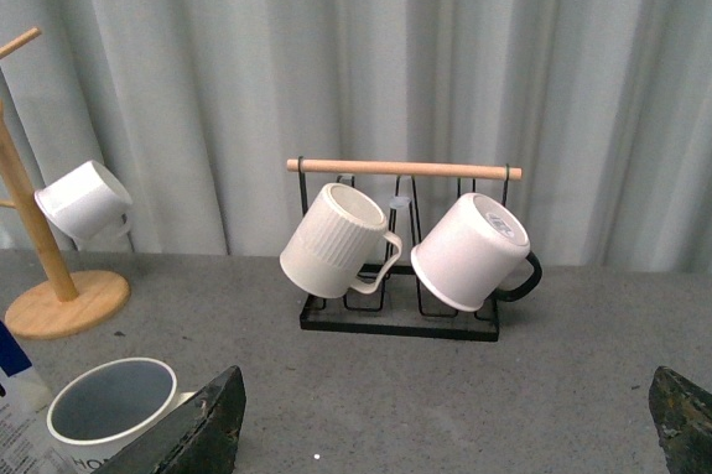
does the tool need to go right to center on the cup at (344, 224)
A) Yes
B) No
B
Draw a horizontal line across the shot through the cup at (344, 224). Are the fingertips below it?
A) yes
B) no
A
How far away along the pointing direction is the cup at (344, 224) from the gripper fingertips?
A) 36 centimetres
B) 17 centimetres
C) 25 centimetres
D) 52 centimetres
A
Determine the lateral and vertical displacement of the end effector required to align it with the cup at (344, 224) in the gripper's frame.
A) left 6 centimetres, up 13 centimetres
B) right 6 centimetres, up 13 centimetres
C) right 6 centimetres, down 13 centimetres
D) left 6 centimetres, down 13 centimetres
D
